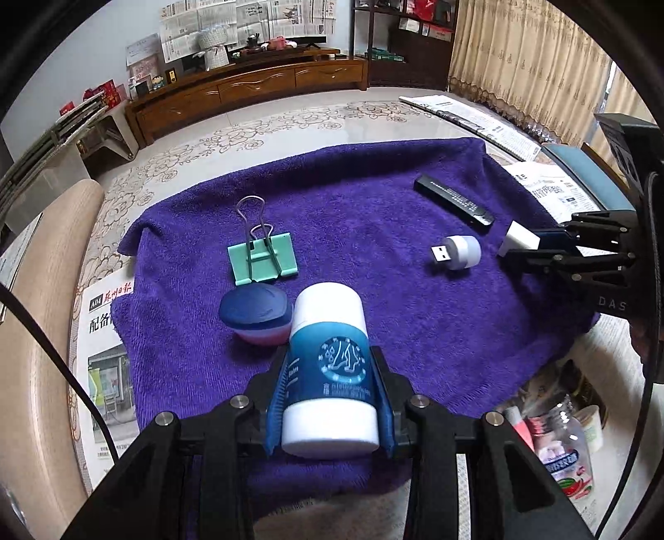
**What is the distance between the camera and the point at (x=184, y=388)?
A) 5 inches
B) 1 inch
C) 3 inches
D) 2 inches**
A

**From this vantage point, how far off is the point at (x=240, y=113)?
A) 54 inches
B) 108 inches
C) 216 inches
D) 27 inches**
A

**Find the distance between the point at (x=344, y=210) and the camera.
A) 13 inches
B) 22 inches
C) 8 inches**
C

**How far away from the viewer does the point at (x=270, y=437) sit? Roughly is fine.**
3 inches.

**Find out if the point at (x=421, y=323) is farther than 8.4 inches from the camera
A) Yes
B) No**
B

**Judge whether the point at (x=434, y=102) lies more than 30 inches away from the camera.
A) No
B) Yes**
A

